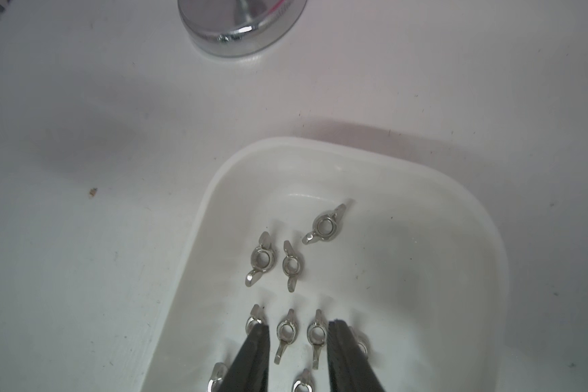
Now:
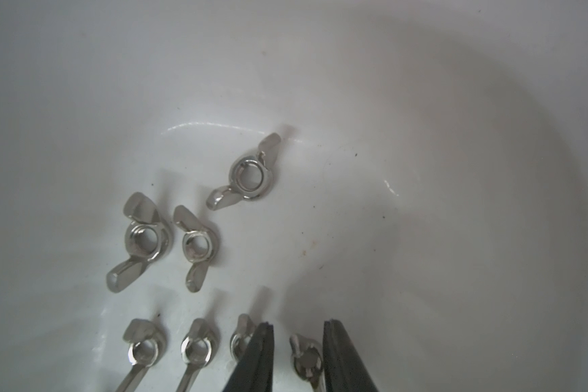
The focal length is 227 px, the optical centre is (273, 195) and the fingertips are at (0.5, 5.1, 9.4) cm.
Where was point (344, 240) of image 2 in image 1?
[379, 270]
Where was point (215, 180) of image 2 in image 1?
[303, 227]
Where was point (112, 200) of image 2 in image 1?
[246, 235]
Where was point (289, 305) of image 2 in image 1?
[345, 310]
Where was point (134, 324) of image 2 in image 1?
[255, 307]
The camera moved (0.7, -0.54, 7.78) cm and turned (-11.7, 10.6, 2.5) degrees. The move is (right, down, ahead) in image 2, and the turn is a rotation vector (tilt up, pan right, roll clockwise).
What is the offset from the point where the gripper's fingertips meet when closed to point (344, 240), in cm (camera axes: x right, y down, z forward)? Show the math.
Same point in image 1: (379, 270)
Lens distortion: small, but non-square pixels can throw off triangulation
Estimated depth ~ 10.3 cm
Right of the camera = (x - centre x) * depth / focal length = (344 - 273) * 10.3 / 227 = 3.2 cm
Down from the camera = (y - centre y) * depth / focal length = (240 - 195) * 10.3 / 227 = 2.0 cm
Offset = (right, down, depth) - fingertips = (3.2, 2.0, 10.3) - (0.5, 5.1, 9.4) = (2.7, -3.1, 0.9) cm
Would closing now pinch that exact spot? no
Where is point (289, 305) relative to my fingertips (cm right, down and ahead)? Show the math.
Same point in image 1: (345, 310)
Lens distortion: small
Corrected for the turn = (345, 310) rotated by (11.7, -10.6, -2.5) degrees = (301, 251)
Disparity in y = 251 - 305 = -54 px
Pixels from centre = 251 - 195 = 56 px
Depth = (focal length * move down - pixels from centre * move ahead) / disparity = (227 * (-0.54) - 56 * 7.78) / (-54) = (-122.58 - 435.68) / (-54) = -558.26 / (-54) = 10.3 cm
Right of the camera ~ 0.7 cm
Down from the camera ~ 4.7 cm
Offset = (right, down, depth) - fingertips = (0.7, 4.7, 10.3) - (0.5, 5.1, 9.4) = (0.2, -0.4, 0.9) cm
Would closing now pinch that exact spot? maybe
